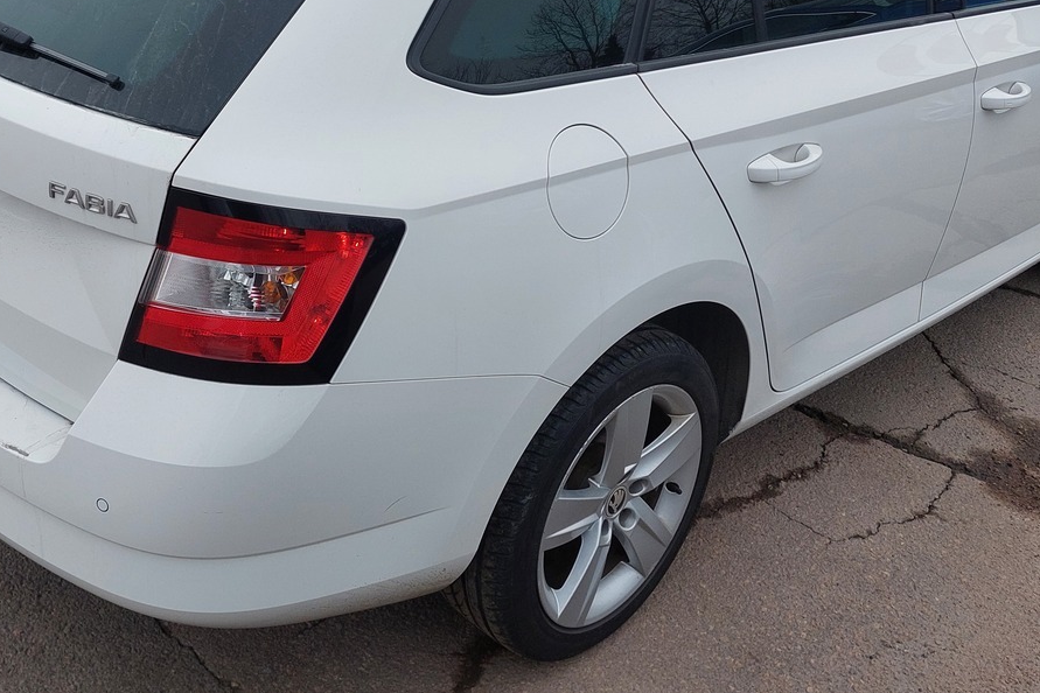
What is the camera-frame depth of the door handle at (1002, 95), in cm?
253.0
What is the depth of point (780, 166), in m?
1.95
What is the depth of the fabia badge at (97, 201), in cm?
143.6
